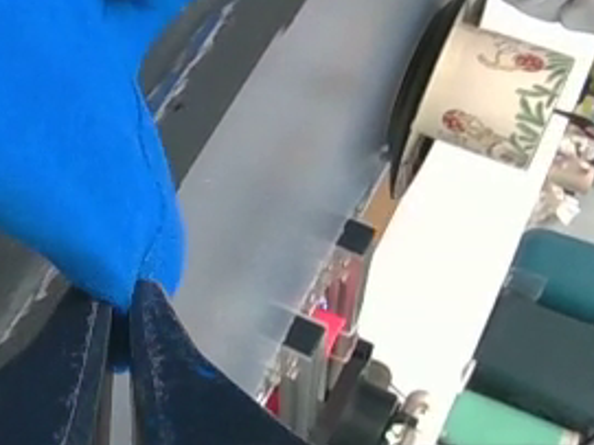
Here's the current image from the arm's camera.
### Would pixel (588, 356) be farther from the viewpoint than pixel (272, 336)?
Yes.

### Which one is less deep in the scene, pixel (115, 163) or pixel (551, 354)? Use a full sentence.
Comparing pixel (115, 163) with pixel (551, 354), the nearer to the camera is pixel (115, 163).

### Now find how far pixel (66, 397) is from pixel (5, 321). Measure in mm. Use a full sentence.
Measured point to point, pixel (5, 321) and pixel (66, 397) are 179 mm apart.

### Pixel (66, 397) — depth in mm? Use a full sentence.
The distance between the lens and pixel (66, 397) is 90 mm.

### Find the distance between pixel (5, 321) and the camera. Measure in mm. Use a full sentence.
The distance from the camera to pixel (5, 321) is 256 mm.

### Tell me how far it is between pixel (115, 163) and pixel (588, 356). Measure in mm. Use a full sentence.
The 3D distance between pixel (115, 163) and pixel (588, 356) comes to 2489 mm.

